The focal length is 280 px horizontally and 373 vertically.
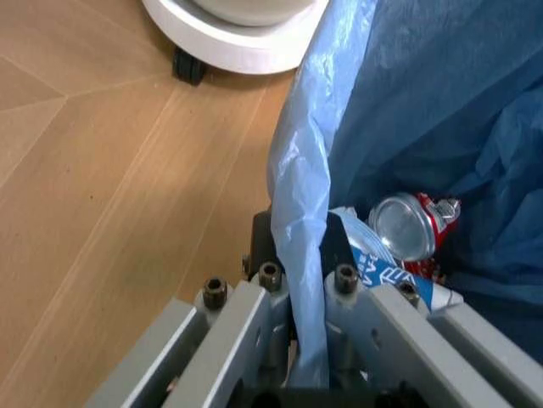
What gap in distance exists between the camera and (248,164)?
48.6 centimetres

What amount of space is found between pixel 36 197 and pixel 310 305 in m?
0.482

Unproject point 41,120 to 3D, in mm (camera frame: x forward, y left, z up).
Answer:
(444, 372, 102)

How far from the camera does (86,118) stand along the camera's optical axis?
0.457 m

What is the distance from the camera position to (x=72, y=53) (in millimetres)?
490

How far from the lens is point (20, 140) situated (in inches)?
16.87

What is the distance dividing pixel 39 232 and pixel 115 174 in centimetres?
11.8

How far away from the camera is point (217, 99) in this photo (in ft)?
1.690

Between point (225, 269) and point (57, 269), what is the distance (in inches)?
9.25

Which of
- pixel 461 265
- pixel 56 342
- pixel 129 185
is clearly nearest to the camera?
pixel 461 265

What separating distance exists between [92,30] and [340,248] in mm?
598

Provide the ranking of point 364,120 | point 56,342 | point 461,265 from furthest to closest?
1. point 56,342
2. point 461,265
3. point 364,120

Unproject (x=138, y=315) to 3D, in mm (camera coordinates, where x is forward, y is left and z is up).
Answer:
(385, 184, -117)

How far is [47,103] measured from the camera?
1.490 feet

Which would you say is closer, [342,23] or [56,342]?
[342,23]

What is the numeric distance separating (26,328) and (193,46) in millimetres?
378

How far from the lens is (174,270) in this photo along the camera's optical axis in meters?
0.411

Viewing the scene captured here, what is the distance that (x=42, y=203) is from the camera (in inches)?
16.01

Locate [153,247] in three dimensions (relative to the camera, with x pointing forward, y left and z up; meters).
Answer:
(0.415, 0.175, -0.049)

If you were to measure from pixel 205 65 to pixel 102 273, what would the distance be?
1.042ft

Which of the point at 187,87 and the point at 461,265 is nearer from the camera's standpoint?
the point at 461,265

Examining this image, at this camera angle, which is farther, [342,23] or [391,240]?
[391,240]

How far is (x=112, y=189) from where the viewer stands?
43.0 cm
